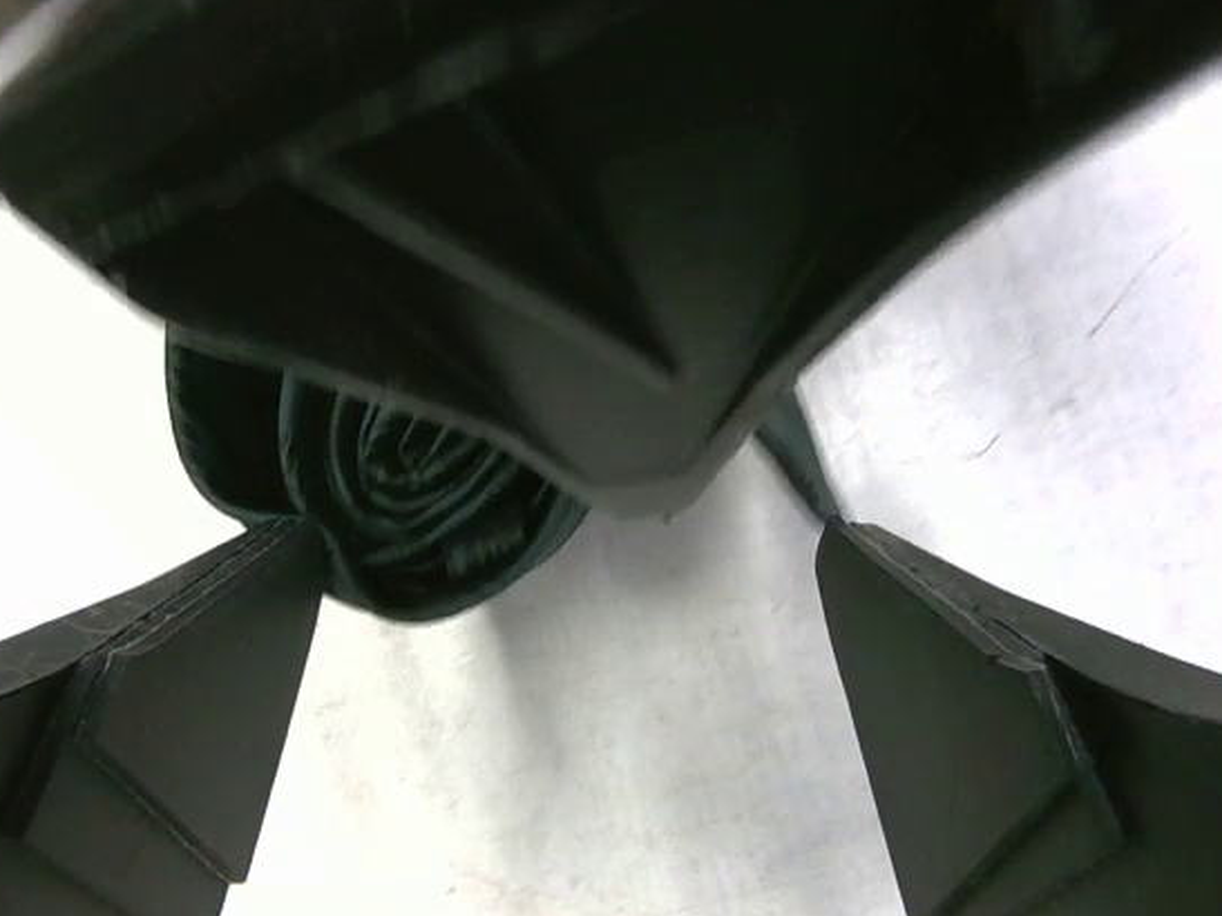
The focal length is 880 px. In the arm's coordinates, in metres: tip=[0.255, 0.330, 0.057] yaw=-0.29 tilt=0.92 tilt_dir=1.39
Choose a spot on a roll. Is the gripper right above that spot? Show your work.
Roll: at (418, 485)
Where the gripper would land: (552, 527)
Gap right in the picture ≈ -0.024 m
Gap up in the picture ≈ 0.006 m
Picture right, in the arm's axes = (cos(yaw), sin(yaw)) = (cos(-0.29), sin(-0.29)) = (0.958, -0.286)
Picture up, in the arm's axes = (-sin(yaw), cos(yaw)) = (0.286, 0.958)
Move = gap right × picture right + gap up × picture up = -0.024 × (0.958, -0.286) + 0.006 × (0.286, 0.958) = (-0.021, 0.013) m
Goal = tip + move = (0.255, 0.330) + (-0.021, 0.013) = (0.234, 0.343) m
Length of the move = √((-0.021)² + 0.013²) = 0.025 m
Lined up (within 0.02 m)? 0.025 ≥ 0.02, so no
